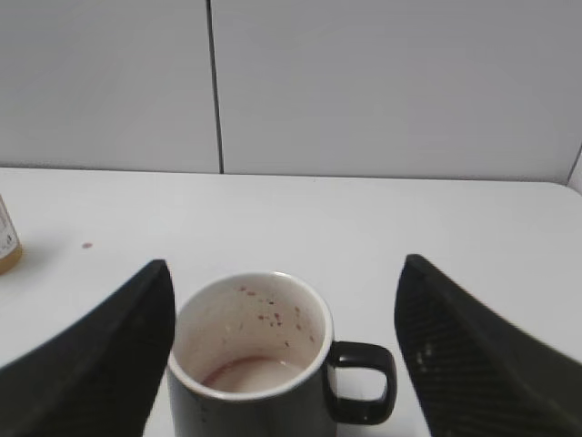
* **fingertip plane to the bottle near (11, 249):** 8.9 inches.
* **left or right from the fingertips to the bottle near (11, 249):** Left.
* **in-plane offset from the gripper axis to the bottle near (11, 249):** 8.8 inches to the left, then 4.5 inches down.
